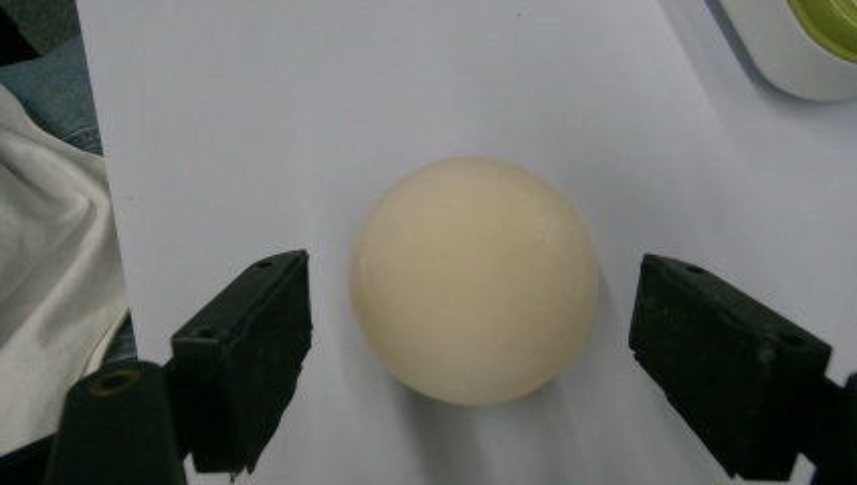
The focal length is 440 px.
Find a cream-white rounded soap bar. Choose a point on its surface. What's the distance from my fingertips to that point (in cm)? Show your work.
Where the fingertips would meet: at (462, 276), depth ≈ 11.2 cm
Cream-white rounded soap bar: at (473, 265), depth ≈ 11.2 cm
Forward = object depth - fingertip depth = 11.2 - 11.2 = 0.0 cm
Right of the fingertips ≈ 0.3 cm
Down from the fingertips ≈ -0.3 cm
Total distance = √(forward² + right² + down²) = √(0.0² + 0.3² + (-0.3)²) = 0.4 cm
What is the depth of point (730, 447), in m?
0.07
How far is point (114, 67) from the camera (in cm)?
16.5
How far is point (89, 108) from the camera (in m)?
0.27
